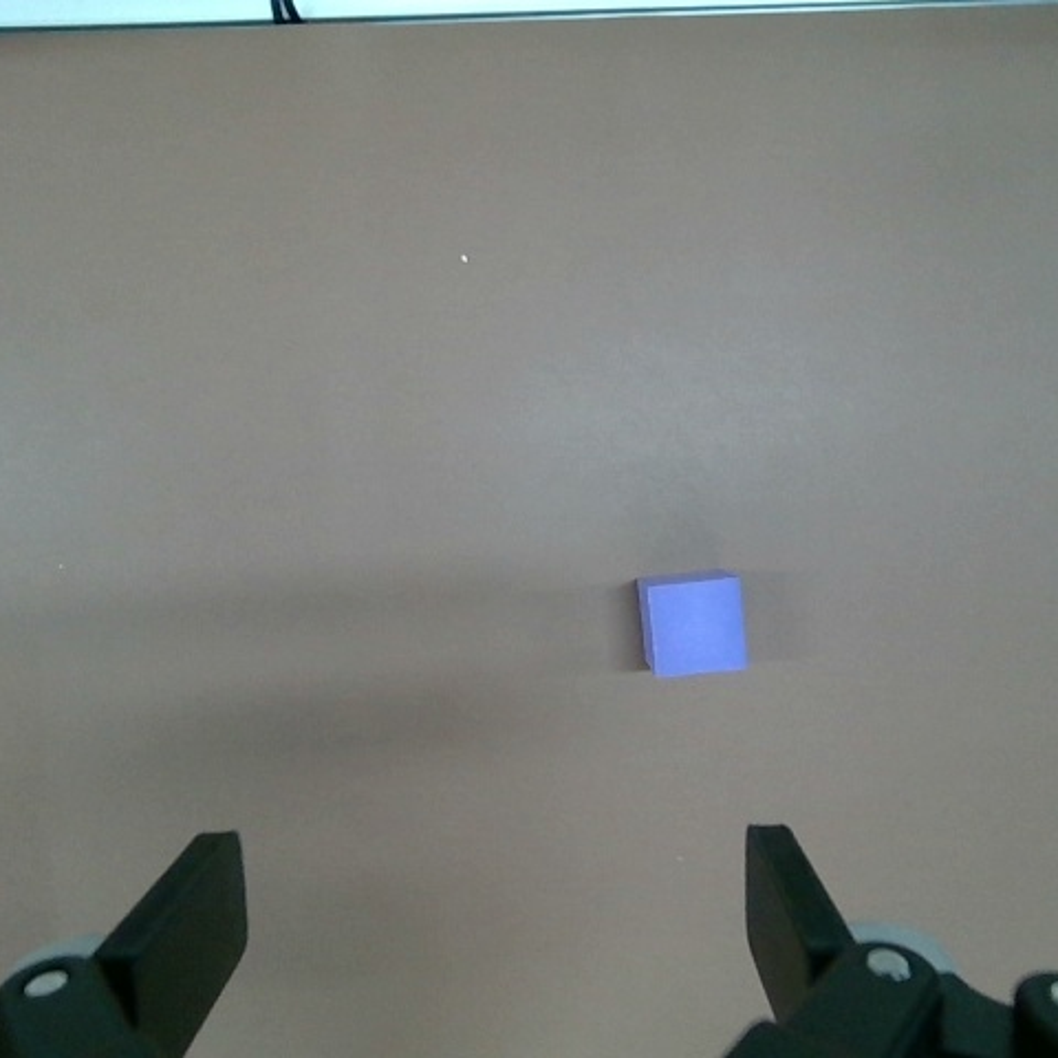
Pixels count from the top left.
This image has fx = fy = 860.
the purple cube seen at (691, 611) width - 0.066 m.
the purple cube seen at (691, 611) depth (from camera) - 0.546 m.
